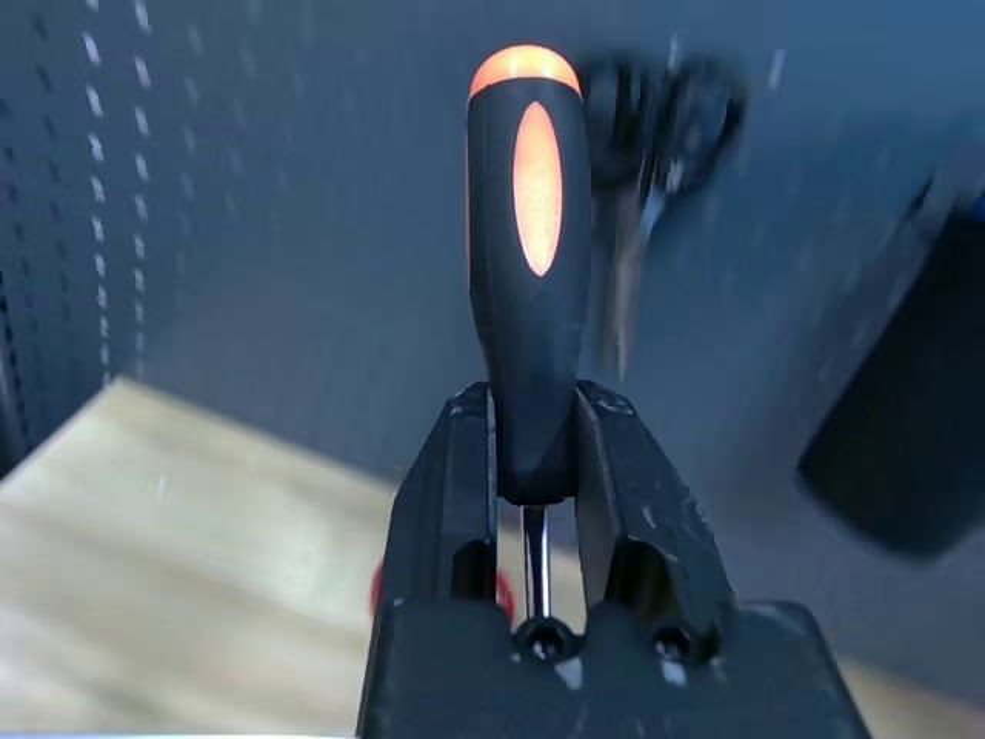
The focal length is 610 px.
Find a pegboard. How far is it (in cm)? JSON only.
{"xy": [234, 196], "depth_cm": 30.3}
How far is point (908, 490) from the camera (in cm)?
21.5
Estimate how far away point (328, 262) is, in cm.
31.7
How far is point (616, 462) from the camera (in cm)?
9.2
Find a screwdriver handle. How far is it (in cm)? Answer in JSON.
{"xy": [528, 173], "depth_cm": 11.8}
